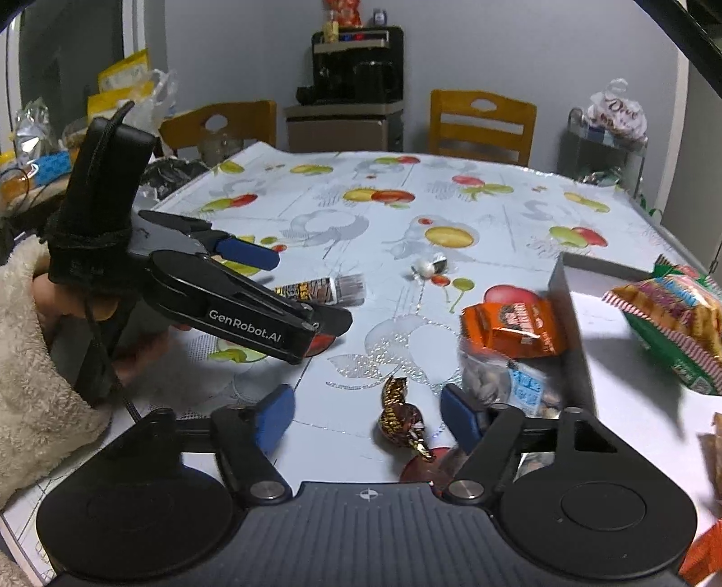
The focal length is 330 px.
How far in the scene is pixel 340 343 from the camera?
23.5 centimetres

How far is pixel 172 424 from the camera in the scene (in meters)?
0.076

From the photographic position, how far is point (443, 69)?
1132mm

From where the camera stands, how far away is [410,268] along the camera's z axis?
30.8 cm

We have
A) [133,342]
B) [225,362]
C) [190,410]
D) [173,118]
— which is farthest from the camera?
[173,118]

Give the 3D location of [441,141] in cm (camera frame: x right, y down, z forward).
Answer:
(29.3, -68.6, 124.0)

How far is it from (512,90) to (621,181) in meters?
0.597

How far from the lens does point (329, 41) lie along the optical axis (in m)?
1.058

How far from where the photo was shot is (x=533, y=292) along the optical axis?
0.909 ft

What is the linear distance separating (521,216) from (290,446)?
399mm

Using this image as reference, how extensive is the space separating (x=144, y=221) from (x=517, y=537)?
0.744ft

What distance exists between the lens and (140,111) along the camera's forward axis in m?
0.561

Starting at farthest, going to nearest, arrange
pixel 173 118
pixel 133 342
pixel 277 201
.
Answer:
1. pixel 173 118
2. pixel 277 201
3. pixel 133 342

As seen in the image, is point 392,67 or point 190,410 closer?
point 190,410

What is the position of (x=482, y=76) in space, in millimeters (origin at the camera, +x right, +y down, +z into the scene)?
(471, -965, 1102)

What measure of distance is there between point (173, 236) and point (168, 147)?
0.845 metres

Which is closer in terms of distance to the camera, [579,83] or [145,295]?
[145,295]

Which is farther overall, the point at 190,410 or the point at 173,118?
the point at 173,118

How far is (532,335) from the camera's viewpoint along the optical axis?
20.2 centimetres

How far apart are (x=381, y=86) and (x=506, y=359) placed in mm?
1310

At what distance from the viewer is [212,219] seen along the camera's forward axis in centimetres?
42.7

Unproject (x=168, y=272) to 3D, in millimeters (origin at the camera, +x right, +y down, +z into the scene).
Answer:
(-89, -16, 129)

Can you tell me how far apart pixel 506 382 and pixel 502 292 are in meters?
0.135
